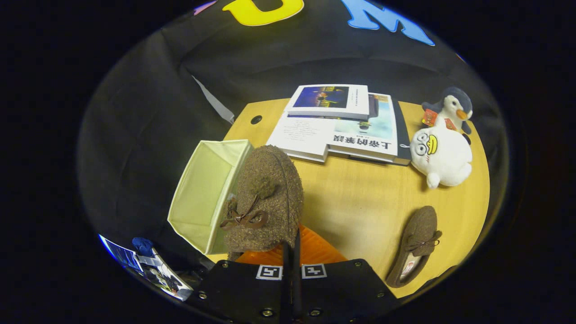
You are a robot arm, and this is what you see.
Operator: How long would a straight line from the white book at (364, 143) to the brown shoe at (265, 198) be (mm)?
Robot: approximately 265 millimeters
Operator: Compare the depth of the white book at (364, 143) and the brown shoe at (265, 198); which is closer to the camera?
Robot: the brown shoe
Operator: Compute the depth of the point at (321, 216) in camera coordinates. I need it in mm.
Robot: approximately 326 millimeters
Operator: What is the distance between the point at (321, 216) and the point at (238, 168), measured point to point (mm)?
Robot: approximately 222 millimeters
